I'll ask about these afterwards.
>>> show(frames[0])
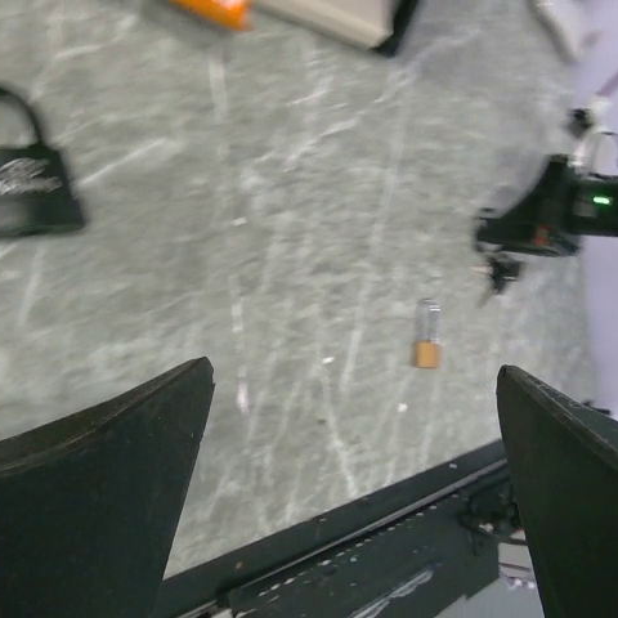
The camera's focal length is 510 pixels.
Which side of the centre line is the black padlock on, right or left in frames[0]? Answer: Left.
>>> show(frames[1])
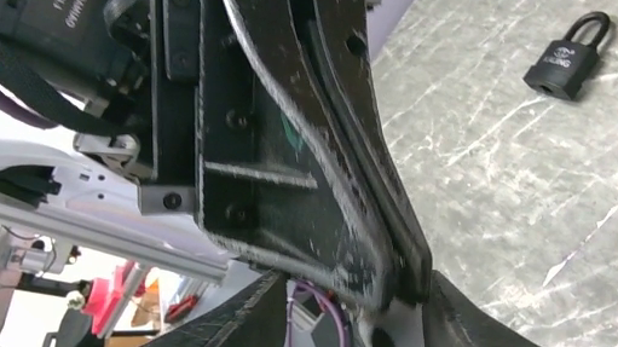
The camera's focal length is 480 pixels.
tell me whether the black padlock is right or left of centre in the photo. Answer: Right.
